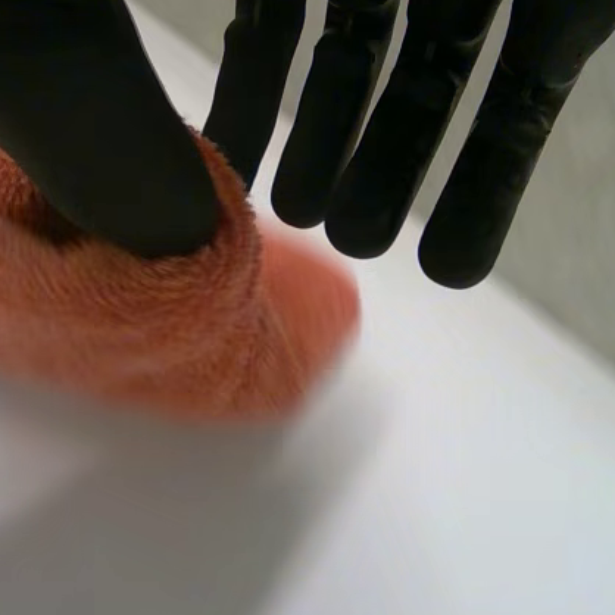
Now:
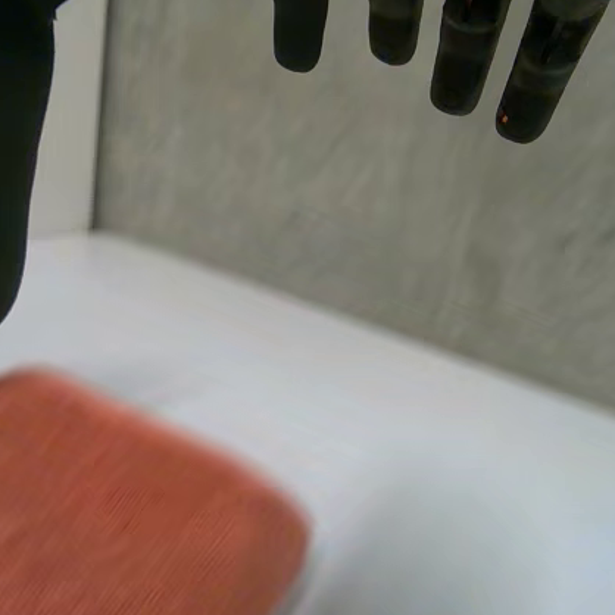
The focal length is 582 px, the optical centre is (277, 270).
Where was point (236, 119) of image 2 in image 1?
out of view
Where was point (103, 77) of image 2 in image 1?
out of view
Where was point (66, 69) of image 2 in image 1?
out of view
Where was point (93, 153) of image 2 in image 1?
out of view
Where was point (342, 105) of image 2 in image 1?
out of view
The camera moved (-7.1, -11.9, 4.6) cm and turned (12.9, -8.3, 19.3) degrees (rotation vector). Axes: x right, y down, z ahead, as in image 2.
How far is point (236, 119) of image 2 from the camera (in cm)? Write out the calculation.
Same point in image 1: out of view, so can't triangulate
Depth by eye: about 75.1 cm
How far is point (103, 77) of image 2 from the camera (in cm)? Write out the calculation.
Same point in image 1: out of view, so can't triangulate
Depth by eye: about 86.4 cm
